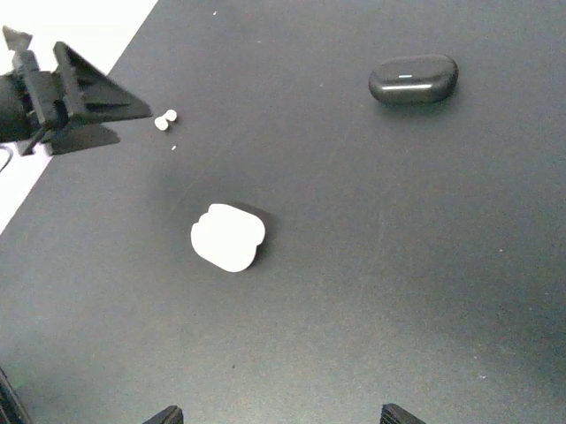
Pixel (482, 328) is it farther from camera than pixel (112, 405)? no
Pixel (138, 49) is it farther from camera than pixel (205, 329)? yes
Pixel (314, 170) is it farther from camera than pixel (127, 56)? no
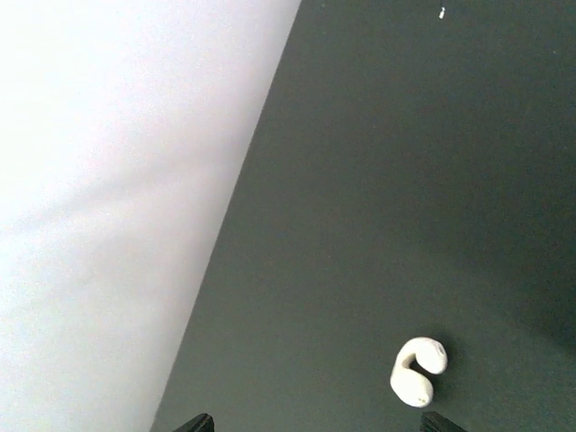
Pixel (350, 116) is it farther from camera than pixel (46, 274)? no
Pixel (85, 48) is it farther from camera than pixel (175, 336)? no
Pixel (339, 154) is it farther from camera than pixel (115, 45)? no
